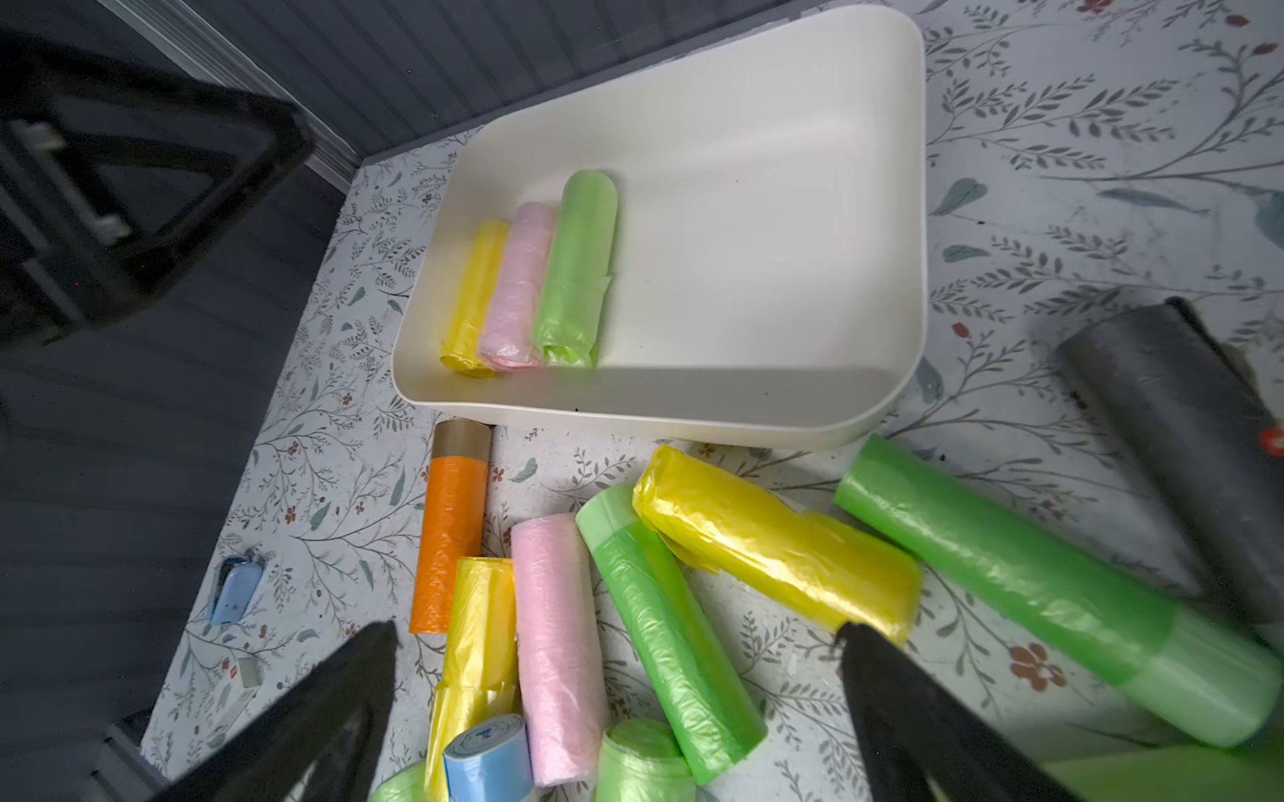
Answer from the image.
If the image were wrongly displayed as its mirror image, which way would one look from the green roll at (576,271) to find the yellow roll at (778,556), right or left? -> left
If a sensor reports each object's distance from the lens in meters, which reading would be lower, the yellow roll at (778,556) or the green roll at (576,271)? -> the yellow roll
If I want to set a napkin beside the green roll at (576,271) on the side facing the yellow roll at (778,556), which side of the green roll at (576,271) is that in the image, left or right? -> right
